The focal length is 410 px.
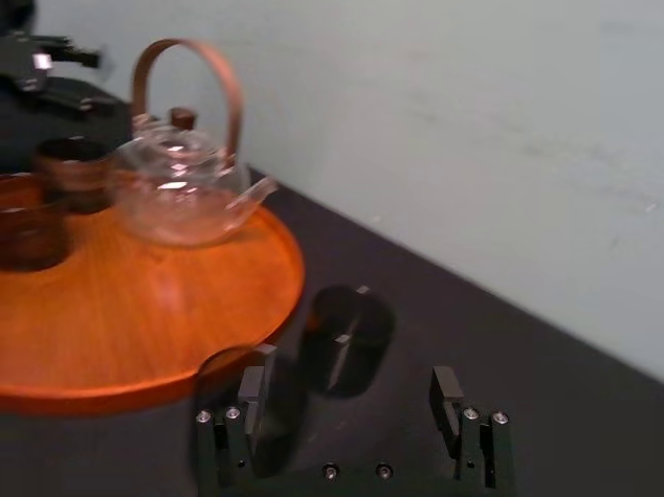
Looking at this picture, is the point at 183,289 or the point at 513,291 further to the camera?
the point at 513,291

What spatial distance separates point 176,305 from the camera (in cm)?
35.4

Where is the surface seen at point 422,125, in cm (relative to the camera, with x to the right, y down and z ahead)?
(10.7, -14.6, 48.8)

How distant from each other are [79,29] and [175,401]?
86.2cm

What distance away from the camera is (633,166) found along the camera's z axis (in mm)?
385

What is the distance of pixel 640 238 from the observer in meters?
0.400

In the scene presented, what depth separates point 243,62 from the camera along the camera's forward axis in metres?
0.611

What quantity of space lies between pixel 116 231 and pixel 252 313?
6.98 inches

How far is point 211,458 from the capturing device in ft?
0.452

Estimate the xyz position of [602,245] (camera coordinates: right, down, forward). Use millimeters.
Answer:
(279, -3, 421)

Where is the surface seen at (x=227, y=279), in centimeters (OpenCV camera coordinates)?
(-10.1, 3.1, 39.9)

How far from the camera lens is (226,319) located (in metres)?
0.352

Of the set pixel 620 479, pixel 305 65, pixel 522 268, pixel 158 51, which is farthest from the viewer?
pixel 305 65

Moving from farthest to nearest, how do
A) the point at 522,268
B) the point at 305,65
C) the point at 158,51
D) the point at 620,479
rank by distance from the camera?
1. the point at 305,65
2. the point at 522,268
3. the point at 158,51
4. the point at 620,479

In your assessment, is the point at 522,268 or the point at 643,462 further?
the point at 522,268

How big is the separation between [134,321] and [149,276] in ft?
0.199

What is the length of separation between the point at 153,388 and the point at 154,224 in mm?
185

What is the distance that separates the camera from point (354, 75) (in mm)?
518

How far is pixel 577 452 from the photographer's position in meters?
0.314

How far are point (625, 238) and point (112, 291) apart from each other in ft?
1.593

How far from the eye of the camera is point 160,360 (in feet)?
0.983

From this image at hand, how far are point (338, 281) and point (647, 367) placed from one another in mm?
342

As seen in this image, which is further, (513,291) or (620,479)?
(513,291)
